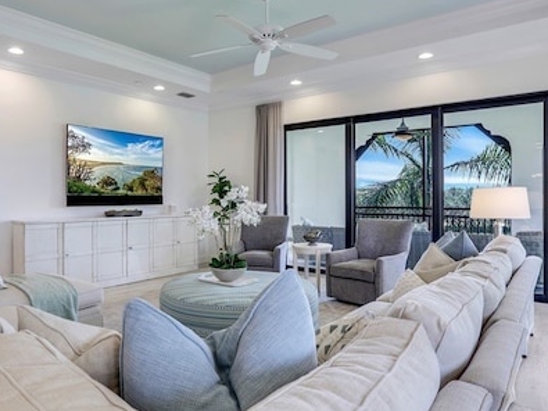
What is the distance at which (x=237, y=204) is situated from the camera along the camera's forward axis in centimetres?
353

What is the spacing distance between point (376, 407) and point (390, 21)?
4.40m

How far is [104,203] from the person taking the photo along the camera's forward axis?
5.44m

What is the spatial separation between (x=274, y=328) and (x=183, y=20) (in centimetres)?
382

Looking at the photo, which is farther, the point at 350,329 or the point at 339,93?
the point at 339,93

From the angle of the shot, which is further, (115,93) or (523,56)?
(115,93)

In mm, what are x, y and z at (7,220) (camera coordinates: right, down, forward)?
(-2947, 160, 4480)

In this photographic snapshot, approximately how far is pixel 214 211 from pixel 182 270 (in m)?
2.85

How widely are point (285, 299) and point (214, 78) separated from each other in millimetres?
5432

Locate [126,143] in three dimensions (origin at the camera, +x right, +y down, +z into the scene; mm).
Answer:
(-2020, -846, 5683)

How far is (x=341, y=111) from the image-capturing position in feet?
19.3

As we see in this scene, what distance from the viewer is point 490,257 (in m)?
2.12

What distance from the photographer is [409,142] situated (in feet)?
18.1

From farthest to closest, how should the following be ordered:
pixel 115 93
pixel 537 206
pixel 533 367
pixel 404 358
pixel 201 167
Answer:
pixel 201 167
pixel 115 93
pixel 537 206
pixel 533 367
pixel 404 358

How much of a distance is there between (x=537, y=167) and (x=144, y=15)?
4.30m

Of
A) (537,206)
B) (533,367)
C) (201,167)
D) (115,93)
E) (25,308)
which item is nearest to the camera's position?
(25,308)

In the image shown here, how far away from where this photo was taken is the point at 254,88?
5.90 meters

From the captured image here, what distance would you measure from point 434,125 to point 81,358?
199 inches

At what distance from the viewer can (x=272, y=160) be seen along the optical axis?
6.35 m

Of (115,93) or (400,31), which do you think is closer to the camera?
(400,31)

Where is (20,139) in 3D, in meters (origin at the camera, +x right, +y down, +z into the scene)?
(-2.88, -0.75, 4.60)

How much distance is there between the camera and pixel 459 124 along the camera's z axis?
5.18 m

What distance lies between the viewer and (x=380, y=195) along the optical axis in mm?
5759
